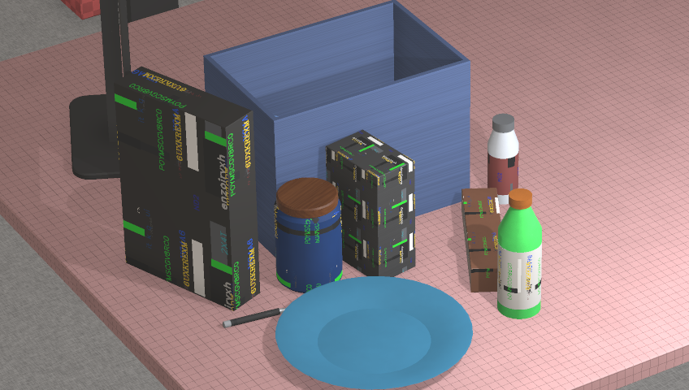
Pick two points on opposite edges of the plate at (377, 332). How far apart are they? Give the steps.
Real size ≈ 25.3 cm
Opposite edges: (275, 332), (472, 332)
Size in pixels = 472 − 275 = 197 px
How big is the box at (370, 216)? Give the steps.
Real size ≈ 18.8 cm
Opposite edges: (370, 134), (370, 275)
Size in pixels = 275 − 134 = 141 px
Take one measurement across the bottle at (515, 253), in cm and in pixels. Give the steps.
Real size ≈ 5.5 cm
Opposite edges: (498, 253), (541, 253)
Size in pixels = 541 − 498 = 43 px
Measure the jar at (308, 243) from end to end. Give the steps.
Real size ≈ 14.9 cm
Opposite edges: (306, 177), (310, 290)
Size in pixels = √((310 − 306)² + (290 − 177)²) = 113 px
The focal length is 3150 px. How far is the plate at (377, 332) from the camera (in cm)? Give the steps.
Depth = focal length × real size / size in pixels = 3150 × 25.3 / 197 = 404.5 cm
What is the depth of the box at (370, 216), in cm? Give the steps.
Depth = focal length × real size / size in pixels = 3150 × 18.8 / 141 = 420.0 cm
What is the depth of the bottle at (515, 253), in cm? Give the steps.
Depth = focal length × real size / size in pixels = 3150 × 5.5 / 43 = 402.9 cm
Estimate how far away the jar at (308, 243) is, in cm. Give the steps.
Depth = focal length × real size / size in pixels = 3150 × 14.9 / 113 = 415.4 cm
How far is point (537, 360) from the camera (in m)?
4.02
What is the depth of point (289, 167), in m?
4.16
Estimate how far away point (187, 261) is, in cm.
414.0
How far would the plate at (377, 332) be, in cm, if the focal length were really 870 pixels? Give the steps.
Depth = focal length × real size / size in pixels = 870 × 25.3 / 197 = 111.7 cm
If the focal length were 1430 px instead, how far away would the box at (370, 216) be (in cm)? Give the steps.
Depth = focal length × real size / size in pixels = 1430 × 18.8 / 141 = 190.7 cm
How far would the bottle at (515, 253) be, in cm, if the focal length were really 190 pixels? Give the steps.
Depth = focal length × real size / size in pixels = 190 × 5.5 / 43 = 24.3 cm
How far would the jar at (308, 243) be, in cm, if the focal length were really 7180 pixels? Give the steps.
Depth = focal length × real size / size in pixels = 7180 × 14.9 / 113 = 946.7 cm
